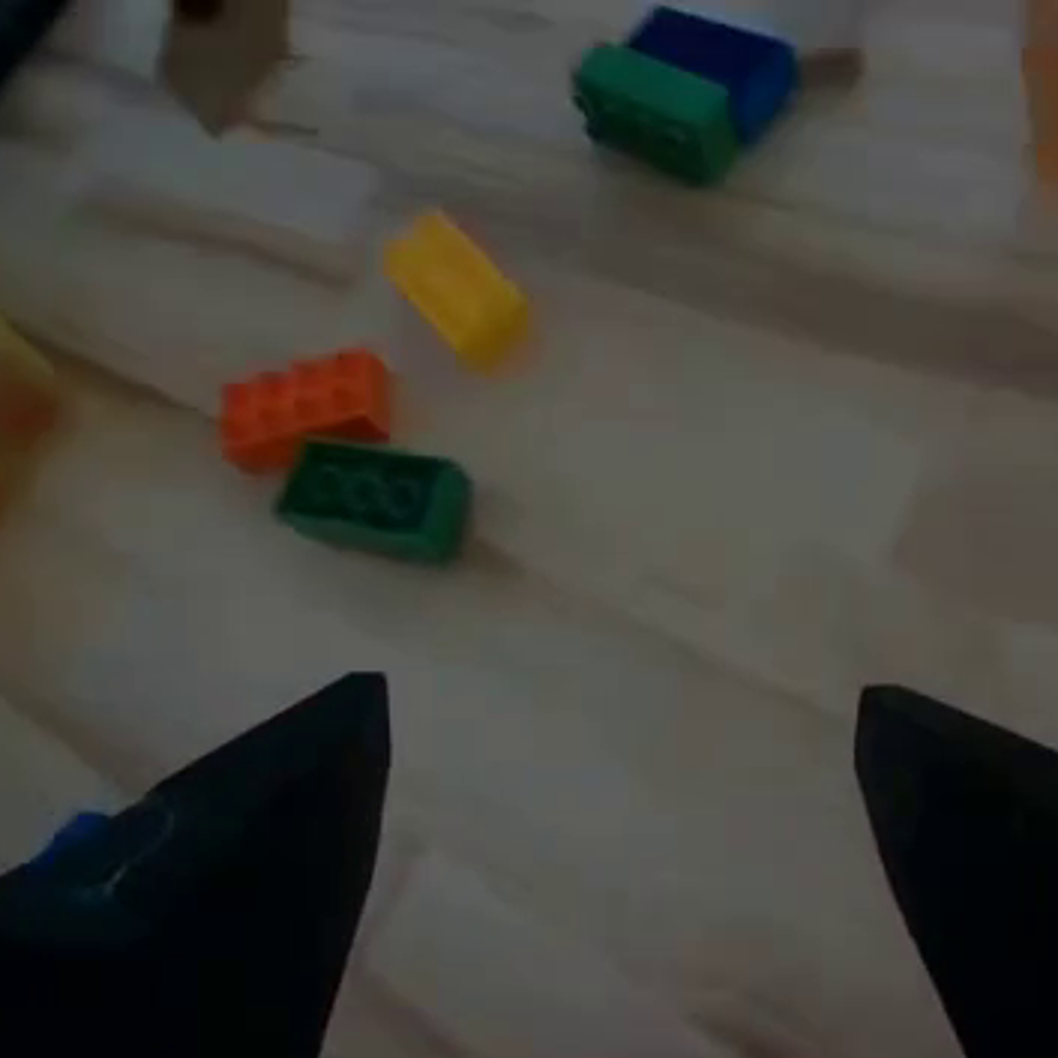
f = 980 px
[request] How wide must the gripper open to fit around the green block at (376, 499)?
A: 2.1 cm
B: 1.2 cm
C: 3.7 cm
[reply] C
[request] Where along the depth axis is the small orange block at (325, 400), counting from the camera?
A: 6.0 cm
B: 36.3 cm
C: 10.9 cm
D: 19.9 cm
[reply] B
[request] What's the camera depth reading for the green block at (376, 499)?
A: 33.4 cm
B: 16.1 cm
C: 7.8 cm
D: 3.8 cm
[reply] A
